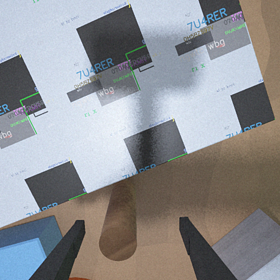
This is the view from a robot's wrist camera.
The gripper, to aim squarely at the block at (16, 251), must move in the image down.
Along the tool axis, the block at (16, 251) sits beyond the tool tip by 0.018 metres.
